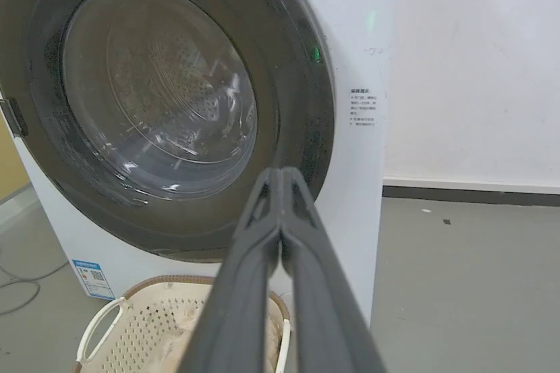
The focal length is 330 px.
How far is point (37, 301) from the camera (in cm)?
78.8
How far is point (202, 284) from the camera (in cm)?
59.4
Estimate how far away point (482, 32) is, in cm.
76.3
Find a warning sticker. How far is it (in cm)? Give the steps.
Location: (364, 100)
Opposite edges: (362, 125), (364, 88)
Span in pixels = sqrt((364 - 362)^2 + (125 - 88)^2) = 37 px
Actual span: about 4.4 cm
Distance from the camera = focal length * actual span / span in pixels = 330 * 4.4 / 37 = 39.2 cm
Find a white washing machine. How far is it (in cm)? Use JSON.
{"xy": [181, 38], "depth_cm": 44.4}
